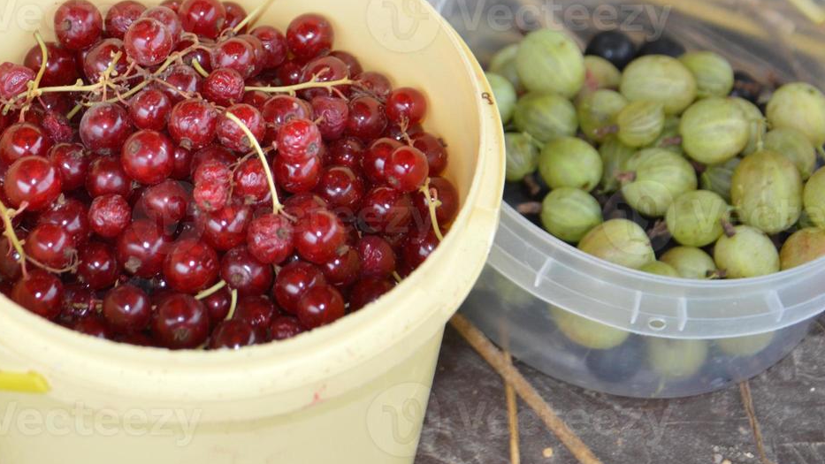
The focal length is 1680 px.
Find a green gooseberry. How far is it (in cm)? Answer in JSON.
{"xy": [660, 82], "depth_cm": 40.4}
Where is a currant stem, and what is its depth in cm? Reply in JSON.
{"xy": [262, 162], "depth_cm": 31.8}
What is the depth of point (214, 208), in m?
0.318
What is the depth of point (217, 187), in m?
0.317
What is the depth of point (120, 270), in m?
0.326
